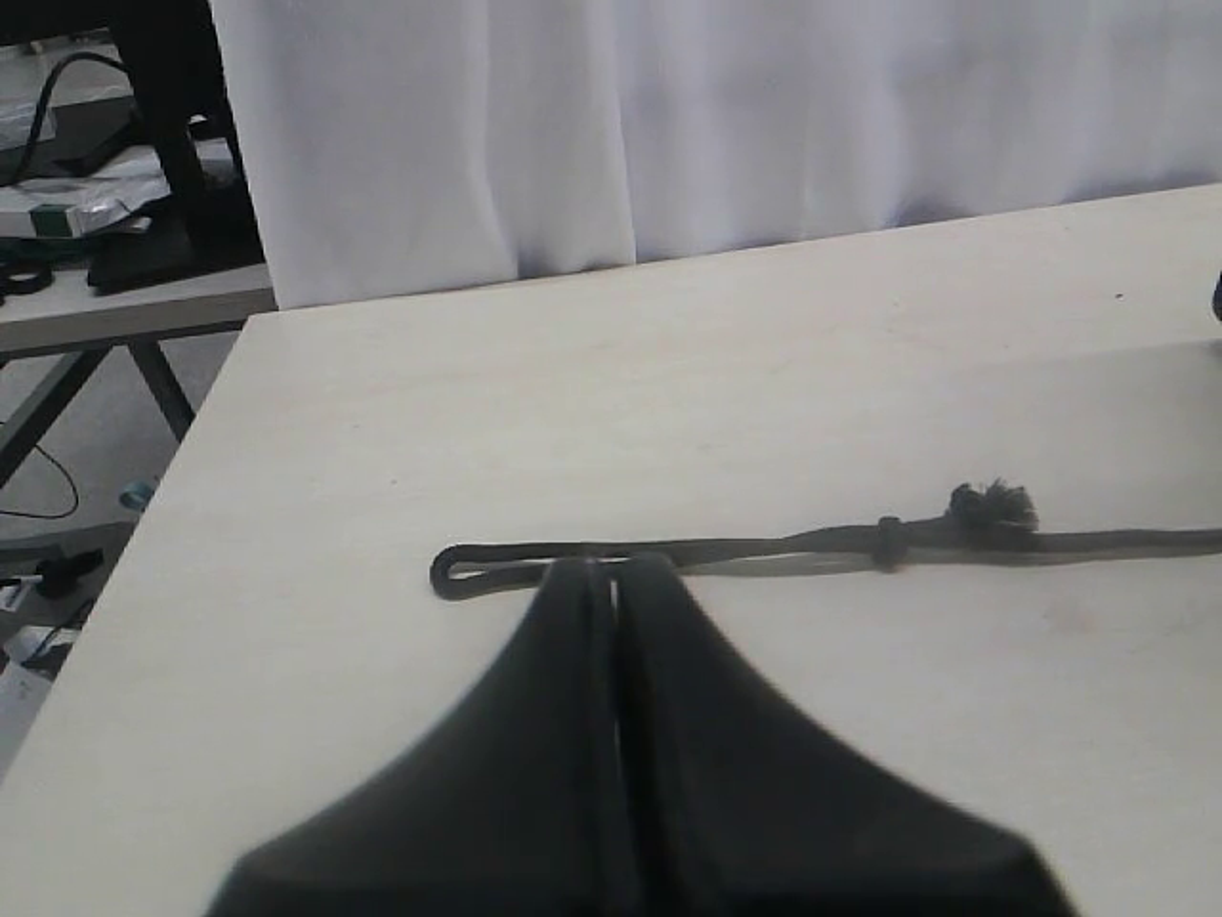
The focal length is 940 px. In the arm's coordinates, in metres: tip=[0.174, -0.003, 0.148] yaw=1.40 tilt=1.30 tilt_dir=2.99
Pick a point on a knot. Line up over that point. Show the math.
Knot: at (888, 541)
Going straight down, the gripper lands: below the picture
Offset right in the picture ~ 0.105 m
Offset up in the picture ~ 0.213 m
Picture right, in the arm's axes = (cos(yaw), sin(yaw)) = (cos(1.40), sin(1.40)) = (0.170, 0.985)
Picture up, in the arm's axes = (-sin(yaw), cos(yaw)) = (-0.985, 0.170)
Move = offset right * picture right + offset up * picture up = 0.105 * (0.170, 0.985) + 0.213 * (-0.985, 0.170) = (-0.192, 0.140) m
Goal = tip + move = (0.174, -0.003) + (-0.192, 0.140) = (-0.018, 0.137) m
Distance to move = sqrt((-0.192)**2 + 0.140**2) = 0.238 m
Lined up already (within 0.02 m)? 0.238 >= 0.02, so no
